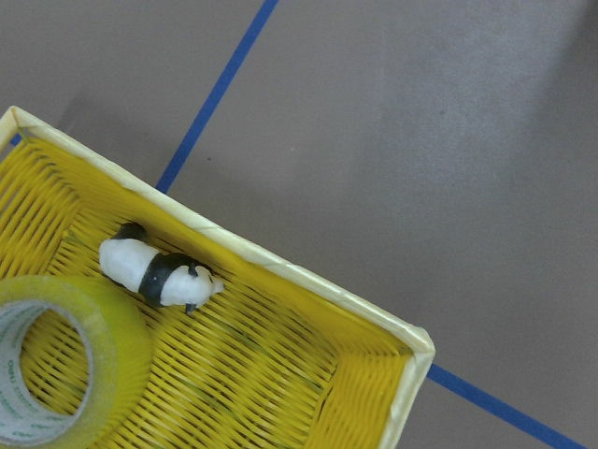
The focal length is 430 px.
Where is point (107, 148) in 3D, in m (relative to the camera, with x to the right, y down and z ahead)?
(-0.147, -0.058, 0.332)

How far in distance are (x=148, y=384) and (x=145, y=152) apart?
16.9cm

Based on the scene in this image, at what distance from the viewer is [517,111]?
310mm

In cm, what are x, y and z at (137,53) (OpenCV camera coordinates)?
(-12.8, -13.5, 34.3)

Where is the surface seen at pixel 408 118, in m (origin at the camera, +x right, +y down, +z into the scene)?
(0.080, -0.077, 0.316)

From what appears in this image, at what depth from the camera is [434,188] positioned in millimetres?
307

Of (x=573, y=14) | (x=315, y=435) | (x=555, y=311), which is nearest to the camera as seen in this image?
(x=315, y=435)

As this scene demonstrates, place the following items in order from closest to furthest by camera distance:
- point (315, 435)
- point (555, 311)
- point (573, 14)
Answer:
point (315, 435) < point (555, 311) < point (573, 14)

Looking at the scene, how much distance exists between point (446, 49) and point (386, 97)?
5.8 centimetres

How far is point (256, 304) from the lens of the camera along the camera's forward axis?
296mm

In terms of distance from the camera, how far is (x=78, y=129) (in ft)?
1.10

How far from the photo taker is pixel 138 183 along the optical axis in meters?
0.25

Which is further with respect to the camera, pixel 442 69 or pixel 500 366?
pixel 442 69

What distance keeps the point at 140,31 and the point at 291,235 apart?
0.676ft

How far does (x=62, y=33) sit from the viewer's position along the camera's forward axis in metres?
0.35

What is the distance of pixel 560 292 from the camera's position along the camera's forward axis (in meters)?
0.29

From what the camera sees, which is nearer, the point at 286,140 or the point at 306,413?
the point at 306,413

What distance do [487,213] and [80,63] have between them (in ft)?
1.09

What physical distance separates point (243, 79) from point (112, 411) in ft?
0.81

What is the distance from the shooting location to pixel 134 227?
0.29 metres

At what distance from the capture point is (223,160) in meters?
0.32

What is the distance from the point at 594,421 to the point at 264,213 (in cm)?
25.7

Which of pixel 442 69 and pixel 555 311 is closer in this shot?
pixel 555 311
